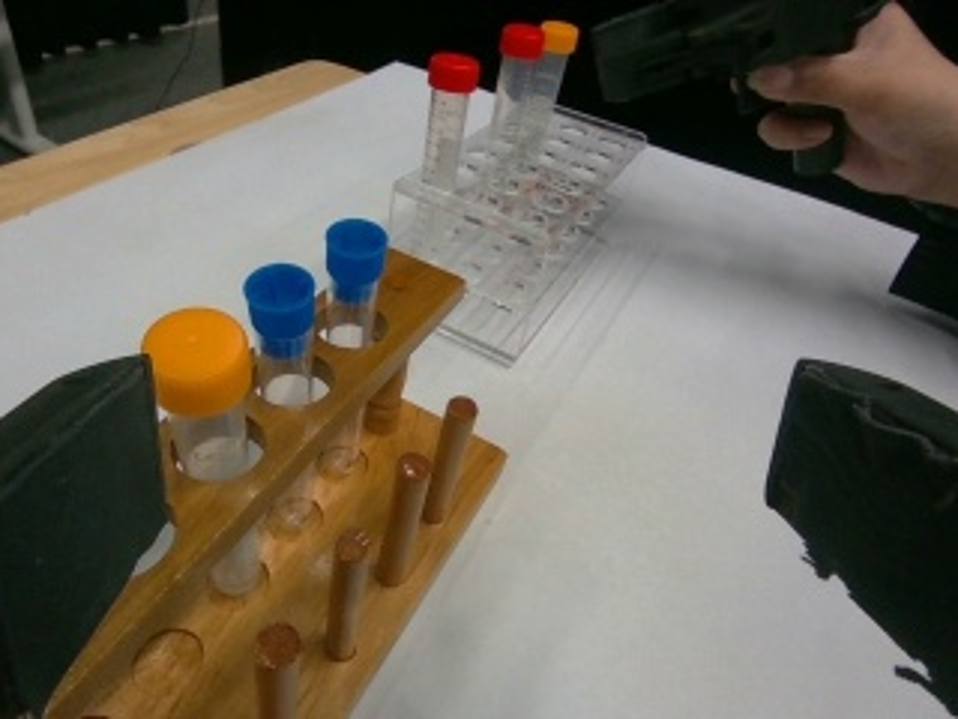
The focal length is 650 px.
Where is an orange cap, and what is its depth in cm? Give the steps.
Pixel: (196, 340)
Endpoints: (197, 310), (197, 414)
Span in the image = 414 - 310 = 104 px
True span: about 2.1 cm
Depth = focal length * true span / span in the image = 650 * 2.1 / 104 = 13.1 cm
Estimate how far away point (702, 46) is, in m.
0.30
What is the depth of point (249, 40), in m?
1.42
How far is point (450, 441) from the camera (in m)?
0.20
